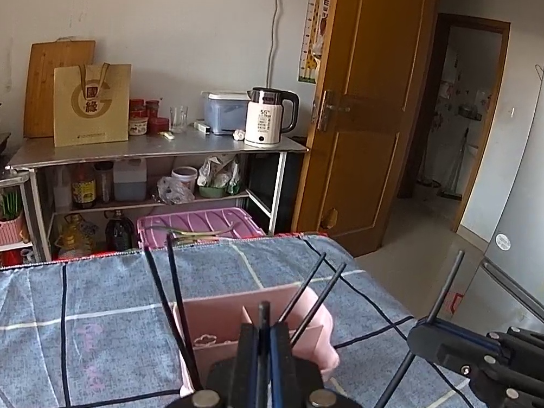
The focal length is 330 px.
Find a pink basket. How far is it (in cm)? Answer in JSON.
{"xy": [231, 222], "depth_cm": 154.8}
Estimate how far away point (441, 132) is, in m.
3.197
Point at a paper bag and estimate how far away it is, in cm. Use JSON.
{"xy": [90, 95], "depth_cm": 105.2}
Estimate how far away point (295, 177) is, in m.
1.517
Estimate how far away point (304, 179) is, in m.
1.499
